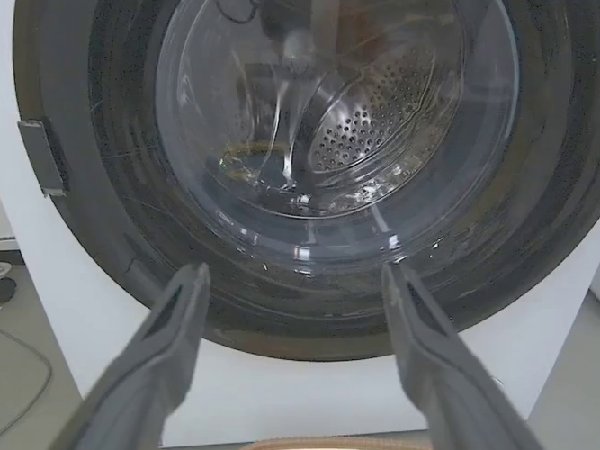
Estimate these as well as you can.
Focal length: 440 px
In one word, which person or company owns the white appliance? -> Unknown
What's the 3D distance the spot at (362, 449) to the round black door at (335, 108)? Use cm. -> 36.7 centimeters
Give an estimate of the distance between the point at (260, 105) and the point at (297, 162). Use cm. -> 6.7 centimeters
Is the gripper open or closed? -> It is open.
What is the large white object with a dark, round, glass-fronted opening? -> It is a front-loading laundry machine.
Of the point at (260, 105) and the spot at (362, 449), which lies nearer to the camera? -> the point at (260, 105)
